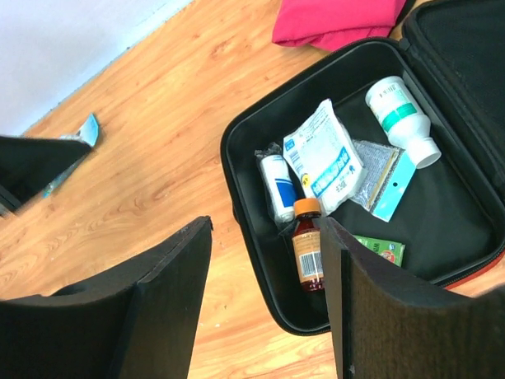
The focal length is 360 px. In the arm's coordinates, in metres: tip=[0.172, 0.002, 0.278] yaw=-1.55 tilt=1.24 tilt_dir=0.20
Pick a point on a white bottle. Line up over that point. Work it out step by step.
White bottle: pixel (404, 121)
Spot straight below the gripper: (389, 271)
Offset right in the image ≈ 0.039 m
Offset up in the image ≈ 0.143 m
Image right, in the arm's axes = (cos(yaw), sin(yaw)) = (cos(-1.55), sin(-1.55)) = (0.021, -1.000)
Image up, in the arm's axes = (-sin(yaw), cos(yaw)) = (1.000, 0.021)
Move = offset right × image right + offset up × image up = 0.039 × (0.021, -1.000) + 0.143 × (1.000, 0.021) = (0.144, -0.036) m
Target = tip + move = (0.172, 0.002) + (0.144, -0.036) = (0.316, -0.034) m
Length of the move = √(0.144² + (-0.036)²) = 0.148 m
Lined up before moving (within 0.02 m)? 0.148 ≥ 0.02, so no
